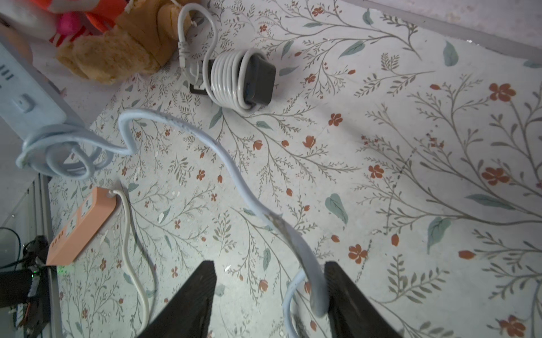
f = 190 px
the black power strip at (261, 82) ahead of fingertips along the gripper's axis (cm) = 19
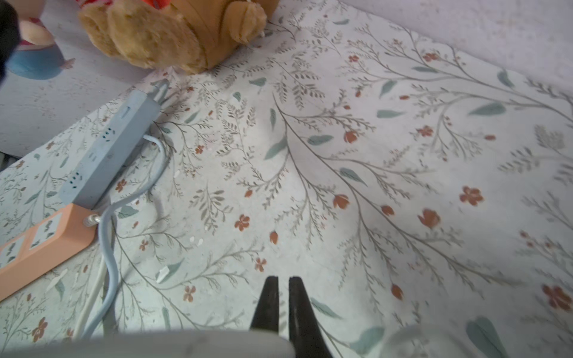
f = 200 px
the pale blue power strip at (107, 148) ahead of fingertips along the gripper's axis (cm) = 20
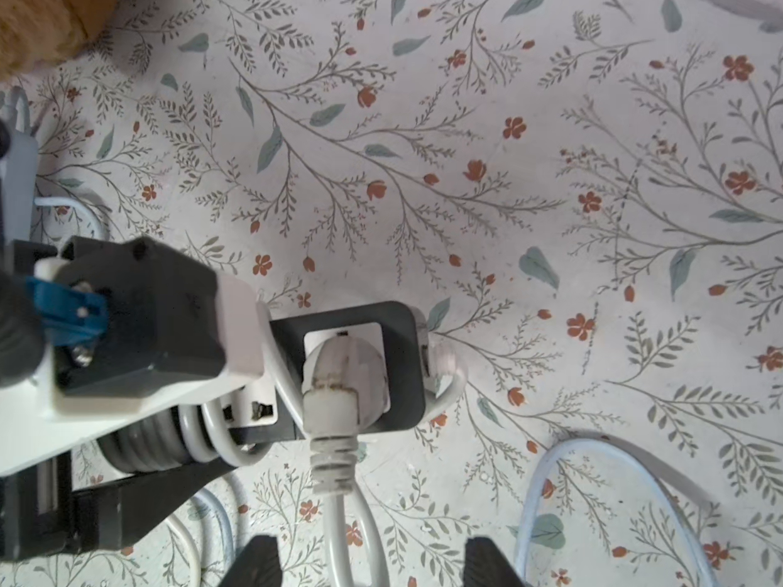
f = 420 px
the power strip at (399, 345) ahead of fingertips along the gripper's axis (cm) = 8
